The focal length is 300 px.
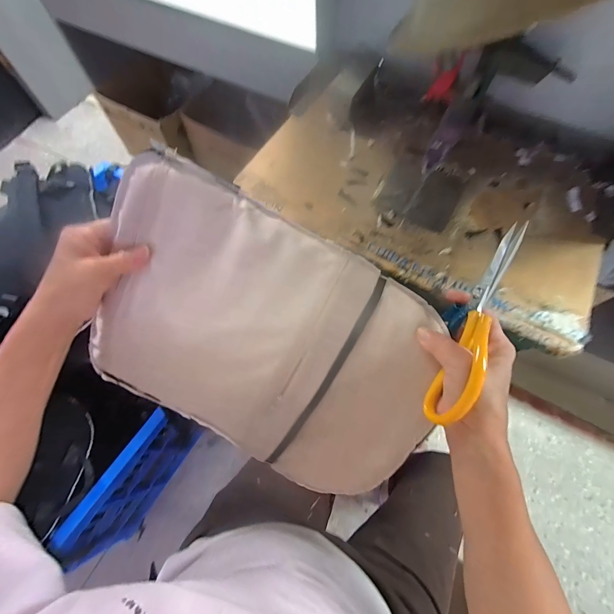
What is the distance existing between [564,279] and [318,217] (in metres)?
0.323

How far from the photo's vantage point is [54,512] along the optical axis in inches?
20.78

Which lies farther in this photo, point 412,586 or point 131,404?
point 131,404

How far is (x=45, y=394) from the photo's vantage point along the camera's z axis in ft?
0.970

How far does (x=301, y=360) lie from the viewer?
11.59 inches

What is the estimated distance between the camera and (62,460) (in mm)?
564

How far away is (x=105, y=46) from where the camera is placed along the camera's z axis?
93.0 centimetres

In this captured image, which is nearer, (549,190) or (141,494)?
(549,190)

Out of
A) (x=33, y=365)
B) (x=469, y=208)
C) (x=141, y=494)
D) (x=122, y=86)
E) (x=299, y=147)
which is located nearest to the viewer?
(x=33, y=365)

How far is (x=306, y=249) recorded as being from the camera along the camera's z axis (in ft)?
0.960

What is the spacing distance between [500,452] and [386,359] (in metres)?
0.114

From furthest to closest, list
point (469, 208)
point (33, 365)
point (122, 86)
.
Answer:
point (122, 86), point (469, 208), point (33, 365)

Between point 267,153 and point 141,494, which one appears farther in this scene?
point 141,494

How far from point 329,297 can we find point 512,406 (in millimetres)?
1140

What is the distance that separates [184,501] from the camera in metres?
0.978

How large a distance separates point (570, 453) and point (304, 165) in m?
1.256

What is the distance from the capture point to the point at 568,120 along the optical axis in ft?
1.532

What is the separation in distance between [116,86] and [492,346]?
53.23 inches

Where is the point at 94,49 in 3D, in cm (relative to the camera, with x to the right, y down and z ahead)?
(-64.2, -77.4, 90.8)

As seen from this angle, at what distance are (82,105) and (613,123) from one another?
2467 millimetres

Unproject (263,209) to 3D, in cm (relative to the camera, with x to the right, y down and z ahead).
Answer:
(-4.2, -9.5, 29.2)

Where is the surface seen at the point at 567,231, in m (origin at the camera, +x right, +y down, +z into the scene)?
(0.354, -0.103, 0.409)

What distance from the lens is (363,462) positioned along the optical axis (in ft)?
1.105
